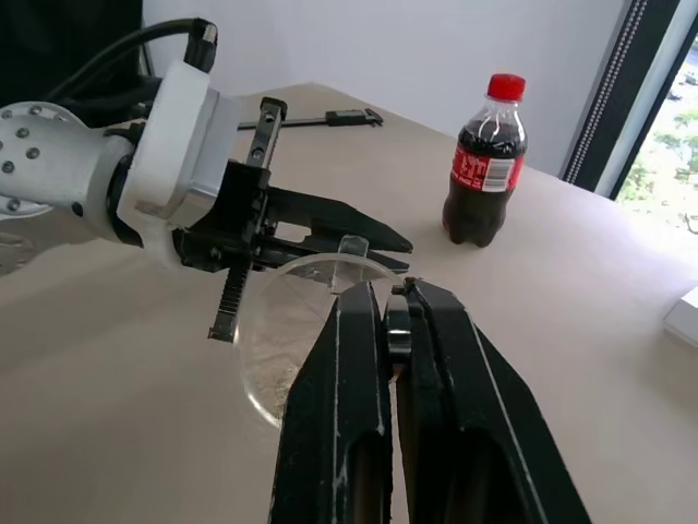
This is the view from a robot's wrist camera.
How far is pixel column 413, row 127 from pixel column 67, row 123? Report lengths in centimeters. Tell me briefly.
Looks like 53.1 centimeters.

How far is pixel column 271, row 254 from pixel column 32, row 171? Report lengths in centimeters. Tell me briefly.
Looks like 11.5 centimeters.

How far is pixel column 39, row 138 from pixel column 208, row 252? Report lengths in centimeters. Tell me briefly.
Looks like 9.1 centimeters.

